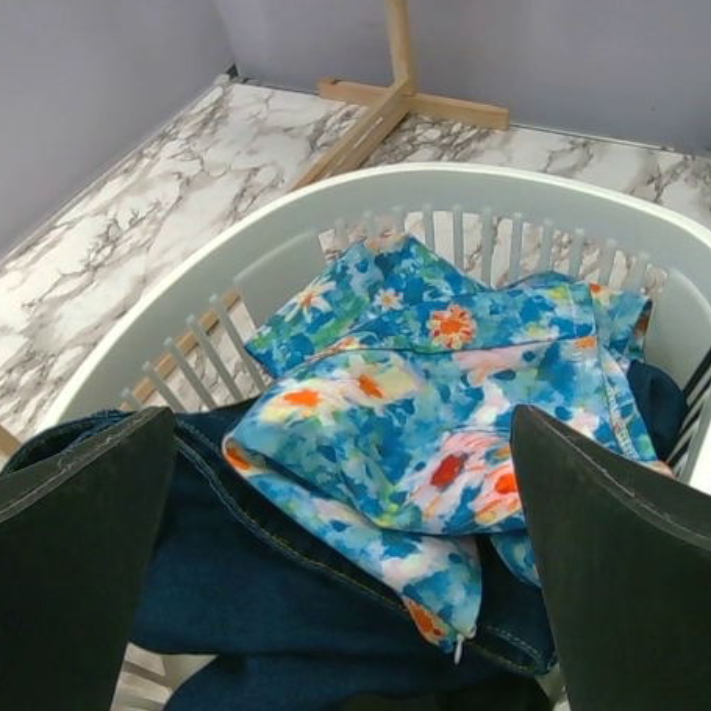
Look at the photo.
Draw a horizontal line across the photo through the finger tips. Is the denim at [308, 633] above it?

no

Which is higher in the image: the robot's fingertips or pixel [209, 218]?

pixel [209, 218]

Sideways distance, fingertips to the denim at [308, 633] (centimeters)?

left: 2.0 centimeters

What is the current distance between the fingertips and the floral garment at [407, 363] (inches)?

7.5 inches

